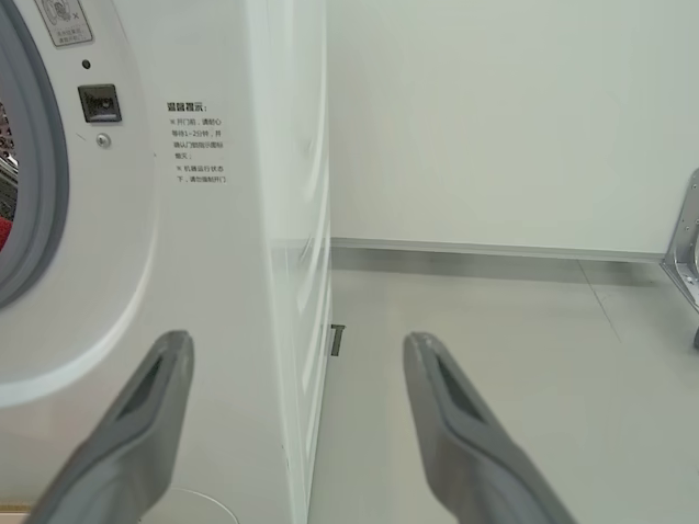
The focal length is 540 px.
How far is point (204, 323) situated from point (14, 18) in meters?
0.200

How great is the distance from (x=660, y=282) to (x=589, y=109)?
0.366m

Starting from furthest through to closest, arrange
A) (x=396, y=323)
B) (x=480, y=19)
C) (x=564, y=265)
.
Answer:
(x=564, y=265)
(x=396, y=323)
(x=480, y=19)

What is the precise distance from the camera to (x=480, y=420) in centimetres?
8.7

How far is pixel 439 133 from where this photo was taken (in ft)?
2.798

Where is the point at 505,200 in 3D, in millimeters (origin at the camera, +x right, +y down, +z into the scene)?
(242, -96, 908)

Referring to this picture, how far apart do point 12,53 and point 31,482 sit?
36.9 cm

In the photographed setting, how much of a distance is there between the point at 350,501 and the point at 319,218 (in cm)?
31.2

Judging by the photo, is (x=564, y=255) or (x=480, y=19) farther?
(x=564, y=255)

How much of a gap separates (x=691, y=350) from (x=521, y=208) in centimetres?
31.6

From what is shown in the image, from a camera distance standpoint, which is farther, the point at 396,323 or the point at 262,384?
the point at 396,323

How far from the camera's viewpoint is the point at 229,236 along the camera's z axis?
1.010 feet

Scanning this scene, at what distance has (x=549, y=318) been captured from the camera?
90.8 cm

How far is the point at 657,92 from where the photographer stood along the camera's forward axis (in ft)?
2.630

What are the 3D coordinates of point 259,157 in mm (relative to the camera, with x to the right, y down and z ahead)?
(-48, -55, 287)

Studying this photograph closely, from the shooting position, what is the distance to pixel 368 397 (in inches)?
28.83

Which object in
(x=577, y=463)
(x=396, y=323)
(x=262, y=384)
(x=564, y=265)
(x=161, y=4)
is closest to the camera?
(x=161, y=4)

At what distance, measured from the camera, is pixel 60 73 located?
280 mm

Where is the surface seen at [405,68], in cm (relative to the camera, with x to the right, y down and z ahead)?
(7.6, -27.3, 80.3)

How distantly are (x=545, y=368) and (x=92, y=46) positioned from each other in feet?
2.357

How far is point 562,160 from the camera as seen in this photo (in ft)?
2.841

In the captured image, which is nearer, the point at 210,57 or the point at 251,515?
the point at 210,57

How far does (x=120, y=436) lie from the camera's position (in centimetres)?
7.4
